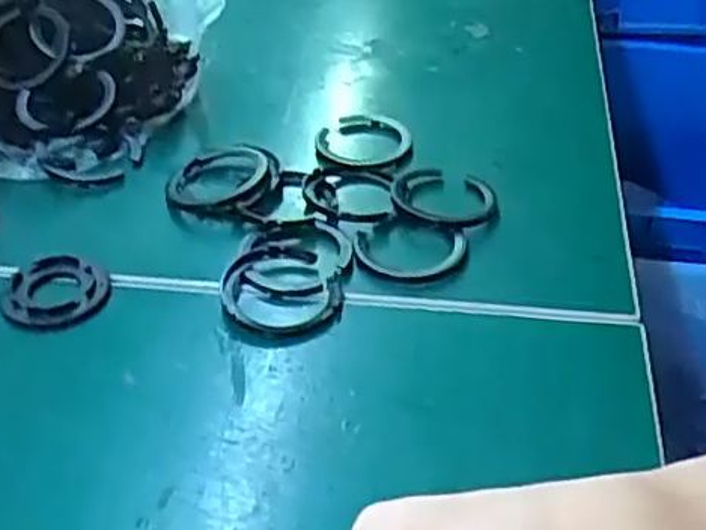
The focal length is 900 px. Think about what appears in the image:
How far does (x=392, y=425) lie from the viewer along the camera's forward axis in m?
0.329

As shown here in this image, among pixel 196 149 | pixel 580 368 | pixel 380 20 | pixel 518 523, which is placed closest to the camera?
pixel 518 523

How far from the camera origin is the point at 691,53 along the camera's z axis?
3.830ft

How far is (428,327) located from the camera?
37.2 cm

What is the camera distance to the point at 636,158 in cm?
129.0

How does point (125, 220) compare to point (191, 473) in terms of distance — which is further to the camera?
point (125, 220)

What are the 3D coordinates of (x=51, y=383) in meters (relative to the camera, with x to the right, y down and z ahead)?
(-0.115, 0.045, 0.349)

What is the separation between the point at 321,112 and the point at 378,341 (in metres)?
0.178

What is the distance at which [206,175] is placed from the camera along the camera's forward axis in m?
0.462

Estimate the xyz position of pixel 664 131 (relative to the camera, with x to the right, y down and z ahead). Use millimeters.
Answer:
(441, -189, 1253)

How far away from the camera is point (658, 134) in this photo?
1257 mm

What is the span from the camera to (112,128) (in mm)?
469

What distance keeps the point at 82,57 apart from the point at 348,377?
0.253 m

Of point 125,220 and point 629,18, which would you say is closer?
point 125,220

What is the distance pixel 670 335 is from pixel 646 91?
48.0cm

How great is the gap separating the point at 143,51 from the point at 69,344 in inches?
7.86

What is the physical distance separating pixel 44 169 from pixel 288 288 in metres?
0.146

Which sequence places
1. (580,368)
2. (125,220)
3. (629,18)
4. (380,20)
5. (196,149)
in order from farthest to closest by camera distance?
(629,18)
(380,20)
(196,149)
(125,220)
(580,368)

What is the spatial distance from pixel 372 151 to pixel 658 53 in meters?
0.833

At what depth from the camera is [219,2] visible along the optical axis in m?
0.492

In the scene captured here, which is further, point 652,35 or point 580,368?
point 652,35

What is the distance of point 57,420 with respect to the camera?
33.6 centimetres

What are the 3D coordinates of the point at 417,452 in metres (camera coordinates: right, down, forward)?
(0.023, 0.067, 0.322)
